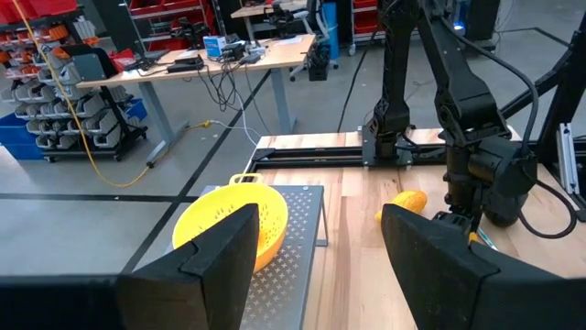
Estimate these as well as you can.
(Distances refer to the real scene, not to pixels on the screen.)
Pixel 234,25 lies at a distance from pixel 253,69 of about 3.0m.
Comparing pixel 488,249 with pixel 39,70, the nearer to the camera is pixel 488,249.
Pixel 345,313 sits 0.5m from the camera.
The z-distance from the camera to pixel 551,40 is 3.5m.
The camera depth at pixel 300,131 is 2.7m.
The distance from the camera to pixel 253,69 is 2.0m.
Pixel 234,25 sits 4.5m from the camera.
